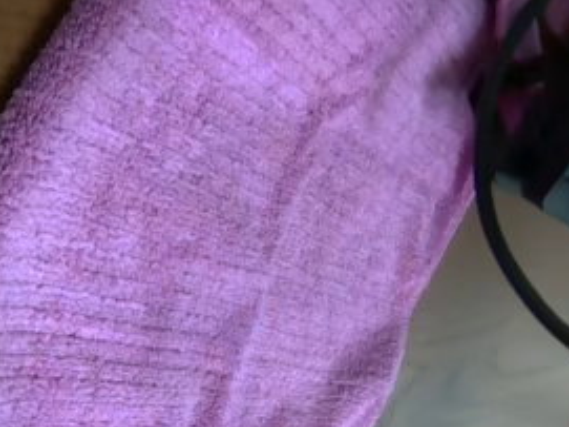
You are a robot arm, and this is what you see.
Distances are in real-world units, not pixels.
The segment joining pixel column 383, row 316 and pixel column 49, row 354 has a length of 20 centimeters.
The depth of pixel column 523, row 173 is 29 centimeters.
In this photo, of pixel column 383, row 316 and pixel column 372, row 110, the one closer to the camera is pixel column 372, row 110.
Straight-line distance, pixel column 22, row 194 to pixel column 118, row 72: 5 centimeters.
